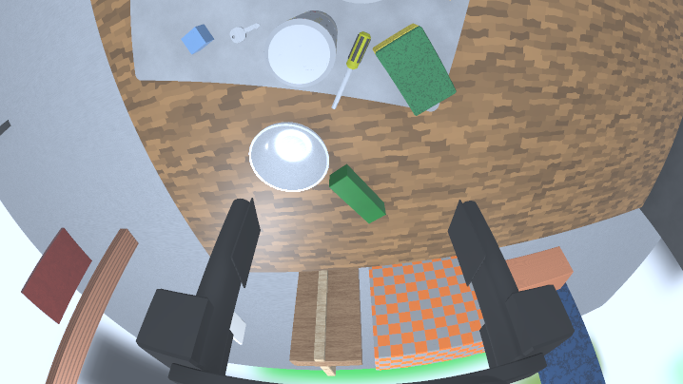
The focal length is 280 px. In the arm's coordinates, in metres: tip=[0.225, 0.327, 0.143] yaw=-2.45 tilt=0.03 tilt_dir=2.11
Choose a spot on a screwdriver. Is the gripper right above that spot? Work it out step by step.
Screwdriver: at (353, 61)
Where the gripper would land: (347, 73)
Error right in the picture ≈ 0.006 m
Error up in the picture ≈ 0.017 m
Picture right, in the arm's axes = (cos(yaw), sin(yaw)) = (cos(-2.45), sin(-2.45)) = (-0.770, -0.638)
Picture up, in the arm's axes = (-sin(yaw), cos(yaw)) = (0.638, -0.770)
Move = error right × picture right + error up × picture up = 0.006 × (-0.770, -0.638) + 0.017 × (0.638, -0.770) = (0.006, -0.017) m
Goal = tip + move = (0.225, 0.327) + (0.006, -0.017) = (0.231, 0.310) m
Distance to move = √(0.006² + (-0.017)²) = 0.018 m
Lined up (within 0.02 m)? 0.018 < 0.02, so yes
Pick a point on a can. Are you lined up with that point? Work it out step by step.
Can: at (302, 48)
Where the gripper would land: (347, 73)
Error right in the picture ≈ -0.036 m
Error up in the picture ≈ 0.053 m
Picture right, in the arm's axes = (cos(yaw), sin(yaw)) = (cos(-2.45), sin(-2.45)) = (-0.770, -0.638)
Picture up, in the arm's axes = (-sin(yaw), cos(yaw)) = (0.638, -0.770)
Move = error right × picture right + error up × picture up = -0.036 × (-0.770, -0.638) + 0.053 × (0.638, -0.770) = (0.062, -0.018) m
Goal = tip + move = (0.225, 0.327) + (0.062, -0.018) = (0.287, 0.309) m
Distance to move = √(0.062² + (-0.018)²) = 0.065 m
Lined up (within 0.02 m)? 0.065 ≥ 0.02, so no
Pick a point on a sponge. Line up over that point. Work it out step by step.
Sponge: at (415, 68)
Where the gripper would land: (347, 73)
Error right in the picture ≈ 0.074 m
Error up in the picture ≈ 0.016 m
Picture right, in the arm's axes = (cos(yaw), sin(yaw)) = (cos(-2.45), sin(-2.45)) = (-0.770, -0.638)
Picture up, in the arm's axes = (-sin(yaw), cos(yaw)) = (0.638, -0.770)
Move = error right × picture right + error up × picture up = 0.074 × (-0.770, -0.638) + 0.016 × (0.638, -0.770) = (-0.047, -0.060) m
Goal = tip + move = (0.225, 0.327) + (-0.047, -0.060) = (0.178, 0.267) m
Distance to move = √((-0.047)² + (-0.060)²) = 0.076 m
Lined up before the move (within 0.02 m)? 0.076 ≥ 0.02, so no
